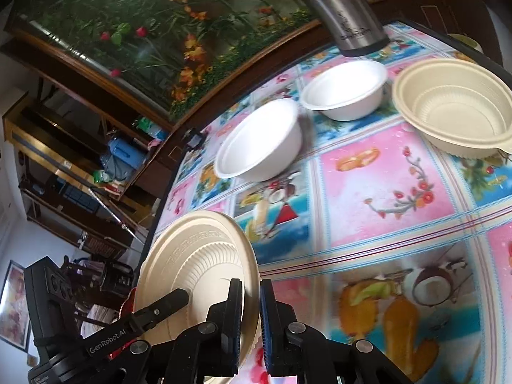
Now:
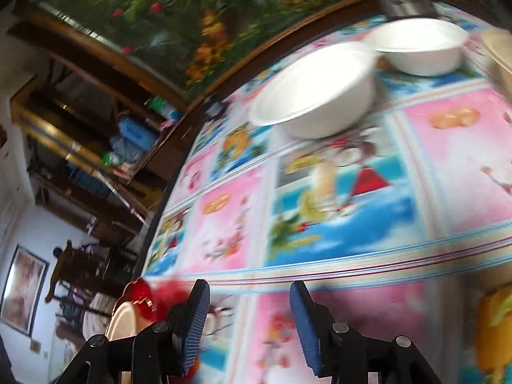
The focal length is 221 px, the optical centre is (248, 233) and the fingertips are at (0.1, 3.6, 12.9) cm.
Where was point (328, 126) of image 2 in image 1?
[263, 176]
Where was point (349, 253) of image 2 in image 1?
[269, 261]
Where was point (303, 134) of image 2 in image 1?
[249, 180]
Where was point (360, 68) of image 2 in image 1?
[286, 130]
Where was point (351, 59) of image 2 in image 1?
[282, 120]
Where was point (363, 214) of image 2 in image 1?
[279, 237]
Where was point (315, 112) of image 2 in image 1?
[254, 169]
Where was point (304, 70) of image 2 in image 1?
[251, 127]
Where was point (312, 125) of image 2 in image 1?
[255, 174]
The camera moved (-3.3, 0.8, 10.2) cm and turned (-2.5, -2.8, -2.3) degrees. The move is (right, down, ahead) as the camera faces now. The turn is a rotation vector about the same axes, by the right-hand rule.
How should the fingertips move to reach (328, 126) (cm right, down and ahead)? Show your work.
Match in image 1: (263, 176)
Lens distortion: too large to triangulate
Estimated depth ≈ 16.3 cm
Right of the camera ≈ 6.8 cm
Down from the camera ≈ -9.1 cm
Offset = (right, down, depth) - fingertips = (6.8, -9.1, 16.3) - (0.1, 3.6, 12.9) = (6.7, -12.7, 3.4) cm
Between the fingers? no
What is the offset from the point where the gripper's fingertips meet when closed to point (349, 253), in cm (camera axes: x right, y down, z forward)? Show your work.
Match in image 1: (269, 261)
Lens distortion: too large to triangulate
Estimated depth ≈ 13.1 cm
Right of the camera ≈ 6.5 cm
Down from the camera ≈ 1.3 cm
Offset = (right, down, depth) - fingertips = (6.5, 1.3, 13.1) - (0.1, 3.6, 12.9) = (6.4, -2.3, 0.2) cm
Between the fingers? no
